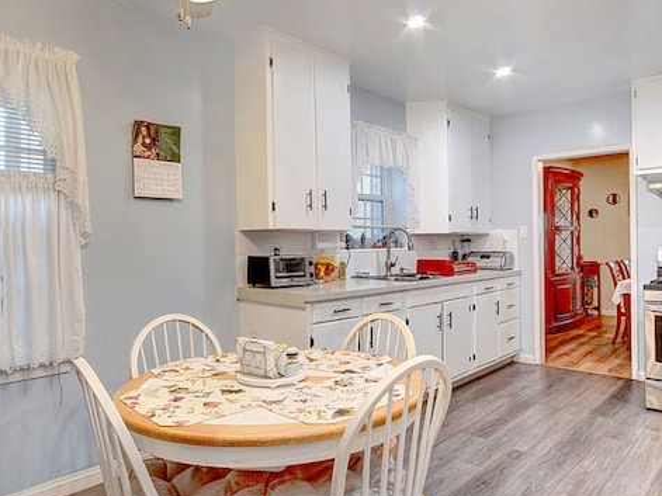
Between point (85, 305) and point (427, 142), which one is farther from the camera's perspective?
point (427, 142)

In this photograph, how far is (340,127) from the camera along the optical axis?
3.43m

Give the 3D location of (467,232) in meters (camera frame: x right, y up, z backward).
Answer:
(1.30, 0.15, -4.60)

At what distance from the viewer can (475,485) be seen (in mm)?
2379

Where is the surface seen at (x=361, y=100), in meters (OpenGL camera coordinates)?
(0.26, 1.22, -4.04)

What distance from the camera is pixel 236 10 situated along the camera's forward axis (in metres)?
2.72

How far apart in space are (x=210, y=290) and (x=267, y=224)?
534mm

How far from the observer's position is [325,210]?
3339mm

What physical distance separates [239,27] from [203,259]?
4.59 feet

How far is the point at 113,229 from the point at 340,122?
167cm

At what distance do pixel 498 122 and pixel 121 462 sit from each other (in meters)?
4.69

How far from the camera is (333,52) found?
3.34 metres

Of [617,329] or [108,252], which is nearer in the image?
[108,252]

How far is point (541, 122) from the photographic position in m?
4.65

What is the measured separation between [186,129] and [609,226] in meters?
6.39

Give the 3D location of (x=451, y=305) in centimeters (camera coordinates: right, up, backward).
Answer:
(96, -45, -382)

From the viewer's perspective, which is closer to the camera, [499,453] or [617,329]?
[499,453]

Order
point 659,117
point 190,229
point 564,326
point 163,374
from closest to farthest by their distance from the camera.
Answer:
point 163,374, point 190,229, point 659,117, point 564,326

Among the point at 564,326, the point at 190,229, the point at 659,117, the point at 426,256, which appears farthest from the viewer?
the point at 564,326

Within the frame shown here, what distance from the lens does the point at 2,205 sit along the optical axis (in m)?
2.20

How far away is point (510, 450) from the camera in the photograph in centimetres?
276

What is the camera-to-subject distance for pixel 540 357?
467 cm

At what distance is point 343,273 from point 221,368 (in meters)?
2.02
